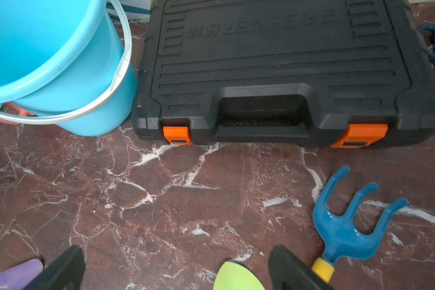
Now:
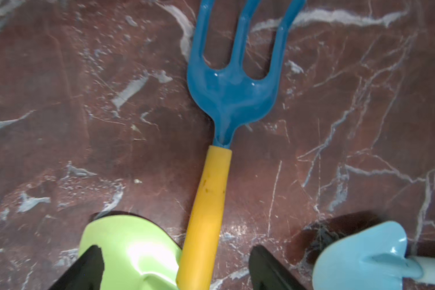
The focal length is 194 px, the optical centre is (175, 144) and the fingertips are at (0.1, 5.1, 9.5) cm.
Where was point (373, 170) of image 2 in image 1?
out of view
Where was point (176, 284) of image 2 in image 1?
out of view
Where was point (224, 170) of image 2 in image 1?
[326, 278]
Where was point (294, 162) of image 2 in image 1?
out of view
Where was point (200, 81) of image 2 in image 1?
[320, 215]
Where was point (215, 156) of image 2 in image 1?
[321, 265]
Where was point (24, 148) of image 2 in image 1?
[208, 203]
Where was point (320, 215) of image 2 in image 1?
out of view
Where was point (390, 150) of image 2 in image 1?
out of view
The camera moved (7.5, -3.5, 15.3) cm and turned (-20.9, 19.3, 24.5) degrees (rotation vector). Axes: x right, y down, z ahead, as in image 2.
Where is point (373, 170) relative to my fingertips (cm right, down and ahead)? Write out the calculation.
Match in image 1: out of view, so can't triangulate
Depth ≈ 16.5 cm
Right of the camera = (x - centre x) × depth / focal length = (373 - 175) × 16.5 / 194 = 16.8 cm
Down from the camera = (y - centre y) × depth / focal length = (170 - 144) × 16.5 / 194 = 2.2 cm
From the fingertips = (right, down, depth) - fingertips = (16.8, 2.2, 16.5) - (0.1, 5.1, 9.5) = (16.7, -2.9, 7.0) cm
Is that point where the fingertips would close? no
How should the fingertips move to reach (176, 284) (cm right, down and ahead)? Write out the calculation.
Match in image 1: out of view, so can't triangulate
Depth ≈ 15.5 cm
Right of the camera ≈ 0.1 cm
Down from the camera ≈ 10.5 cm
From the fingertips = (right, down, depth) - fingertips = (0.1, 10.5, 15.5) - (0.1, 5.1, 9.5) = (0.0, 5.4, 6.0) cm
Is that point where the fingertips would close? no
